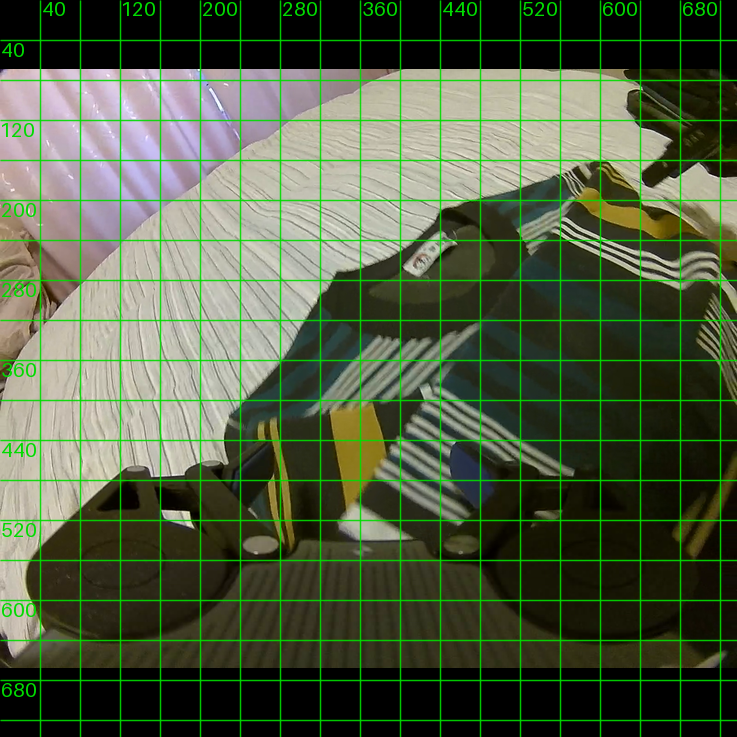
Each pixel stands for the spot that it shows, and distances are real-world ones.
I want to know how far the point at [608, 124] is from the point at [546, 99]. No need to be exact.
0.17m.

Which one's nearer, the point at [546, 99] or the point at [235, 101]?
The point at [546, 99].

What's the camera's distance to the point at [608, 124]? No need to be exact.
0.32m.

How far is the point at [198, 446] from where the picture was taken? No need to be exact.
0.24m.

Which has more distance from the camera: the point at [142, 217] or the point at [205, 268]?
The point at [142, 217].

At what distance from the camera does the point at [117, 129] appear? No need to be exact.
0.89m.

